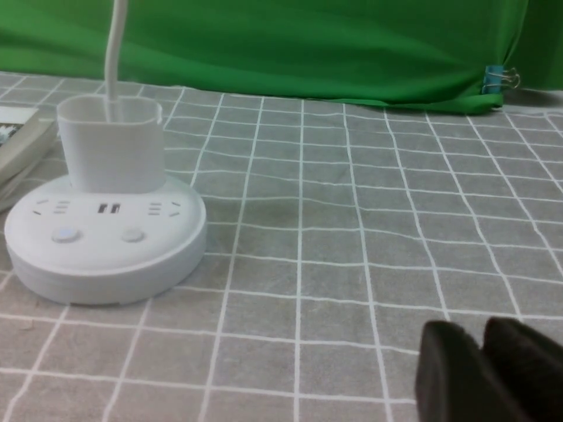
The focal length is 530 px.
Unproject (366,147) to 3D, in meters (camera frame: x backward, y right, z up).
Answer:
(-0.554, 0.088, 0.065)

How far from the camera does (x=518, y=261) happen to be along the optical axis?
0.41 metres

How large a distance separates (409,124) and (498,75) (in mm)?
121

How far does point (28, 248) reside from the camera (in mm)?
336

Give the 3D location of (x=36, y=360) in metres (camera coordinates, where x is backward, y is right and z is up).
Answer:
(-0.301, -0.139, -0.085)

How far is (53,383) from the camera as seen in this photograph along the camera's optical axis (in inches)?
11.39

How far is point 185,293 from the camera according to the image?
0.35 metres

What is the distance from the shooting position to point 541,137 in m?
0.61

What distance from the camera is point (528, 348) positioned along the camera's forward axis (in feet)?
0.32

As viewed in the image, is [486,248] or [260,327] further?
[486,248]

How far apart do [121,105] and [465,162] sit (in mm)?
344

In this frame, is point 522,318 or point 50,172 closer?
point 522,318

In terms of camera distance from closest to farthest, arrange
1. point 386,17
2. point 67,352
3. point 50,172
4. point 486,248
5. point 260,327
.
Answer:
1. point 67,352
2. point 260,327
3. point 486,248
4. point 50,172
5. point 386,17

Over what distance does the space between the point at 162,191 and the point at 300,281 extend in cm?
12.5

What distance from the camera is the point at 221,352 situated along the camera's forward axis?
1.037 feet

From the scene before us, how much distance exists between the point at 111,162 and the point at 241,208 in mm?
114

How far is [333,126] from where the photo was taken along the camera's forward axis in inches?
23.36

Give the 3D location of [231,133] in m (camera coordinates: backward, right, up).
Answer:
(-0.560, -0.053, 0.082)

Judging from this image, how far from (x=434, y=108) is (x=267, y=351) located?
427 mm

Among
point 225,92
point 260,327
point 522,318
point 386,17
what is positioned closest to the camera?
point 260,327

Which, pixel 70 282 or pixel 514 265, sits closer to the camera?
pixel 70 282

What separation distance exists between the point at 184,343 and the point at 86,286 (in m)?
0.07

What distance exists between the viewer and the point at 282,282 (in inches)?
14.67
